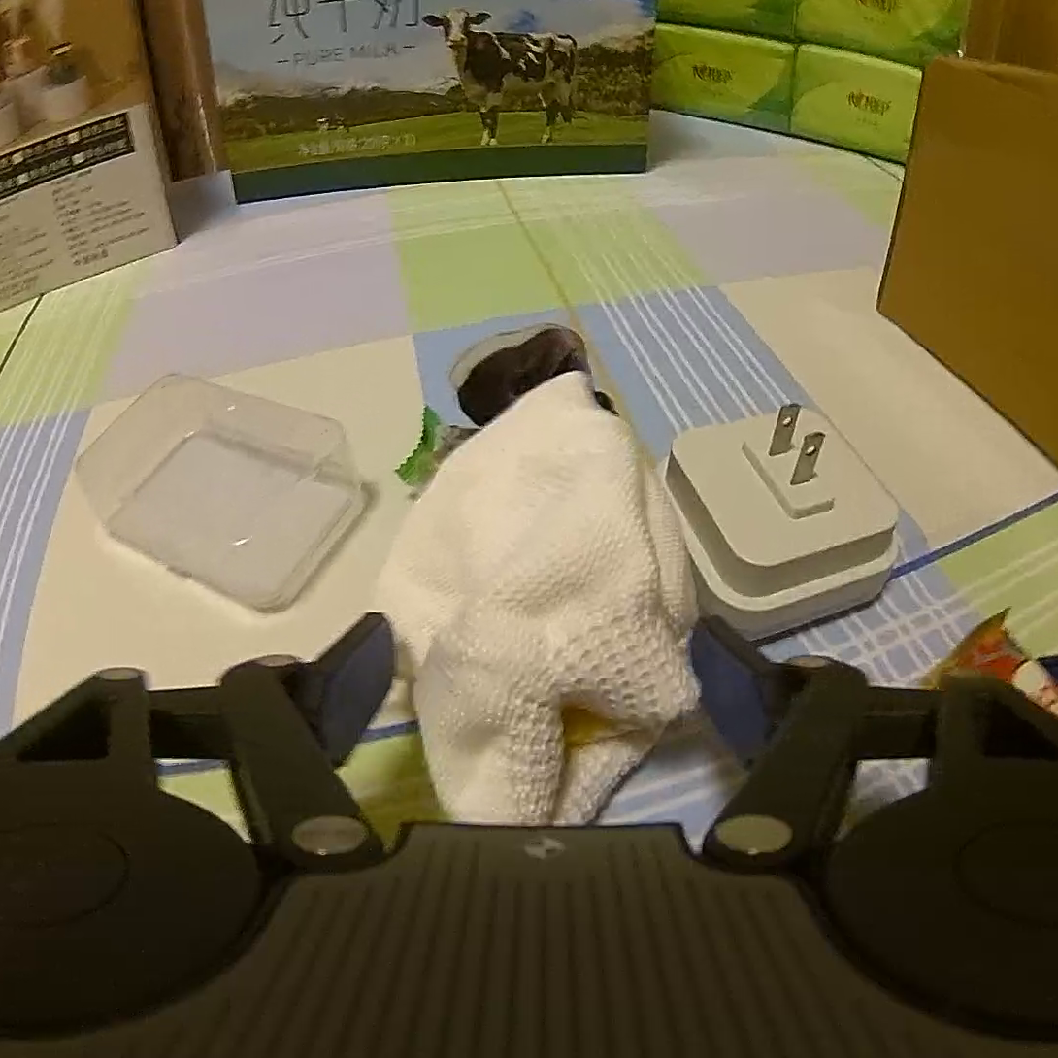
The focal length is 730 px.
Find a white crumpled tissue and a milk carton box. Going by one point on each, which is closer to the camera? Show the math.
White crumpled tissue: pixel (544, 554), depth: about 14.5 cm
Milk carton box: pixel (427, 40), depth: about 37.6 cm
Compare the depths: 14.5 < 37.6
Answer: white crumpled tissue
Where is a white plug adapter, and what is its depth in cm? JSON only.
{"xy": [786, 515], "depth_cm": 19.0}
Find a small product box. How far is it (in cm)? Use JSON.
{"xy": [49, 127], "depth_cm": 29.7}
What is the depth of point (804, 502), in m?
0.19
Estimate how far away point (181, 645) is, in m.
0.19
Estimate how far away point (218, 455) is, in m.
0.25
